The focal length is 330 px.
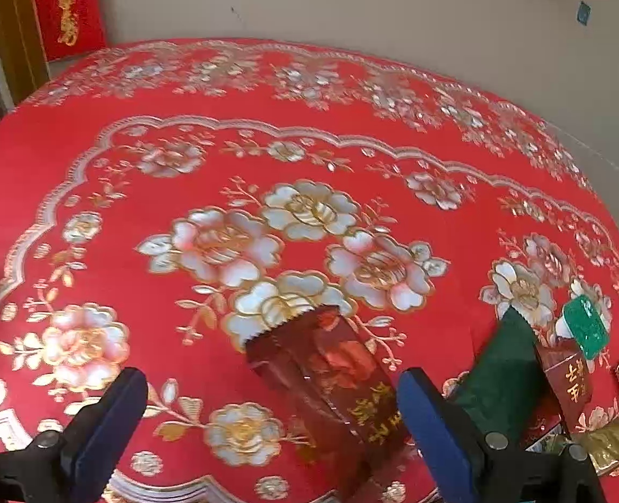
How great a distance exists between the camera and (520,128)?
403 millimetres

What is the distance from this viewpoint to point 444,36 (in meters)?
0.43

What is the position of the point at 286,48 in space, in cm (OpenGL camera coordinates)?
(-2.4, 30.4, -42.7)

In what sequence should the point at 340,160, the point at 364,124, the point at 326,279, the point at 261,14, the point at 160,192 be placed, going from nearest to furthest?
1. the point at 326,279
2. the point at 160,192
3. the point at 340,160
4. the point at 364,124
5. the point at 261,14

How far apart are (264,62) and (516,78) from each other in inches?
17.84

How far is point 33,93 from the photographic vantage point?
0.30 meters

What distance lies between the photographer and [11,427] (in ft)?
0.29

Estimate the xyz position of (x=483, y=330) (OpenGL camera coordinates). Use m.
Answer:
(0.102, -0.043, -0.167)

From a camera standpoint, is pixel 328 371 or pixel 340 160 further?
pixel 340 160

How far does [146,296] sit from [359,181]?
0.523 ft

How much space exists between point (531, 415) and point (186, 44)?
22.91 inches

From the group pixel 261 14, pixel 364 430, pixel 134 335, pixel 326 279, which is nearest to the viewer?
pixel 364 430

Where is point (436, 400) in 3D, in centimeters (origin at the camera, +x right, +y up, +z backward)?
(3.9, -4.3, -8.6)

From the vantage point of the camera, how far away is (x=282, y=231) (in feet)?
0.62

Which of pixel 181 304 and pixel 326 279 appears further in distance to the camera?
pixel 326 279

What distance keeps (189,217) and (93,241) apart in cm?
6.0

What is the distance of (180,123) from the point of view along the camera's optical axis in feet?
0.83

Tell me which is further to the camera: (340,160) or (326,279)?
(340,160)

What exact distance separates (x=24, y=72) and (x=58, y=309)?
62.6 centimetres

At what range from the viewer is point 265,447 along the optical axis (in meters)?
0.11

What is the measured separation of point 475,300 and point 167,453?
18.2 cm

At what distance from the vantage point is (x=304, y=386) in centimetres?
10.4

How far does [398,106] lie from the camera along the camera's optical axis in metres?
0.33
